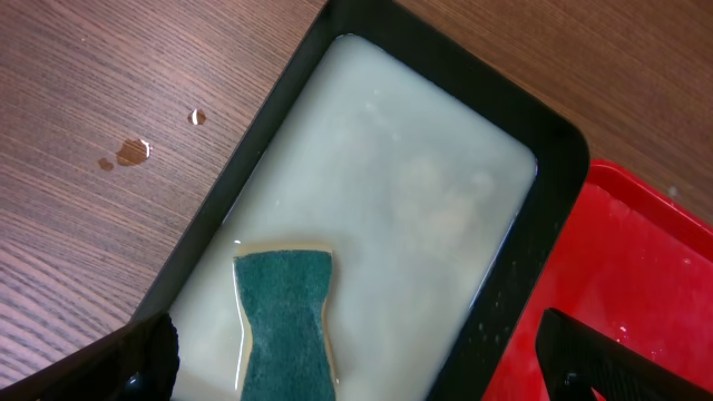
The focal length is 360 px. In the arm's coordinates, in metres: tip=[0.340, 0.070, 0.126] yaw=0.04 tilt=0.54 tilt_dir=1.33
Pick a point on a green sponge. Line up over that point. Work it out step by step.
Green sponge: pixel (283, 274)
Spot straight below the gripper: (322, 274)
Offset right in the image: about -0.021 m
Offset up in the image: about 0.000 m
Image right, in the arm's axes = (cos(yaw), sin(yaw)) = (cos(0.04), sin(0.04)) = (0.999, 0.040)
Image up, in the arm's axes = (-sin(yaw), cos(yaw)) = (-0.040, 0.999)
Move = offset right * image right + offset up * image up = -0.021 * (0.999, 0.040) + 0.000 * (-0.040, 0.999) = (-0.021, -0.001) m
New position = tip + move = (0.340, 0.070) + (-0.021, -0.001) = (0.319, 0.069) m
Distance to move = sqrt((-0.021)^2 + (-0.001)^2) = 0.021 m
Already lined up (within 0.02 m)? 0.021 >= 0.02, so no
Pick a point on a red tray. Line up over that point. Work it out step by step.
Red tray: pixel (627, 276)
Spot straight below the gripper: (322, 274)
Offset right in the image: about 0.233 m
Offset up in the image: about -0.008 m
Image right, in the arm's axes = (cos(yaw), sin(yaw)) = (cos(0.04), sin(0.04)) = (0.999, 0.040)
Image up, in the arm's axes = (-sin(yaw), cos(yaw)) = (-0.040, 0.999)
Move = offset right * image right + offset up * image up = 0.233 * (0.999, 0.040) + (-0.008) * (-0.040, 0.999) = (0.233, 0.001) m
New position = tip + move = (0.340, 0.070) + (0.233, 0.001) = (0.573, 0.071) m
Distance to move = sqrt(0.233^2 + 0.001^2) = 0.233 m
Already lined up (within 0.02 m)? 0.233 >= 0.02, so no
